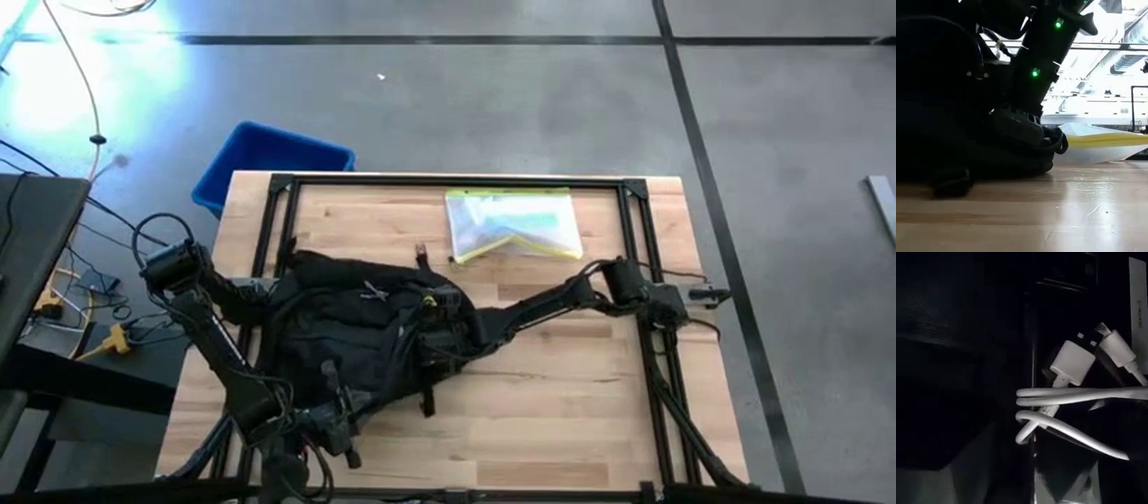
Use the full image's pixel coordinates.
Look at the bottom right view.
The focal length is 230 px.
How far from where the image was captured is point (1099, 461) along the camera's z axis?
0.106m

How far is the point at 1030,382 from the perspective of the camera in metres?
0.102

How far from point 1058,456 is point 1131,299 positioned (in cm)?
9.2

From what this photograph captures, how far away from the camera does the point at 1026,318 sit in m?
0.104

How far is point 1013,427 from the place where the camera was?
0.098 metres

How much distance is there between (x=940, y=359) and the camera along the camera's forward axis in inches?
3.49

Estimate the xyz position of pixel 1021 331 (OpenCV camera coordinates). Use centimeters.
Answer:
(0.0, -2.1, 10.3)

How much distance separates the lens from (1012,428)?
0.320ft

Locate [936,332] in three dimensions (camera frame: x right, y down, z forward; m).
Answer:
(-0.032, -0.017, 0.088)

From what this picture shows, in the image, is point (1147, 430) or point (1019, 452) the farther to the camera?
point (1019, 452)

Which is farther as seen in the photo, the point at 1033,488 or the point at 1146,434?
the point at 1033,488

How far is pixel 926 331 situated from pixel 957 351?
0.013 meters

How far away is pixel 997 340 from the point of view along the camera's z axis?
98mm

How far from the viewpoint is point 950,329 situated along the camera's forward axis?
0.296ft

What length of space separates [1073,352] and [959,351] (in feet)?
0.159

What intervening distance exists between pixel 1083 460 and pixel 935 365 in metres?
0.078
